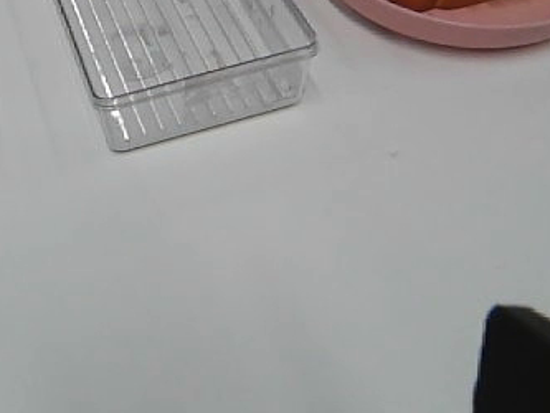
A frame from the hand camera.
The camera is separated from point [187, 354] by 391 millimetres.
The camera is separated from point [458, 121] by 495 millimetres.
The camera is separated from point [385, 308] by 414 millimetres.
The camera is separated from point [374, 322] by 408 millimetres.
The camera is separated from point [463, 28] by 507 millimetres.
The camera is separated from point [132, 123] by 453 millimetres.
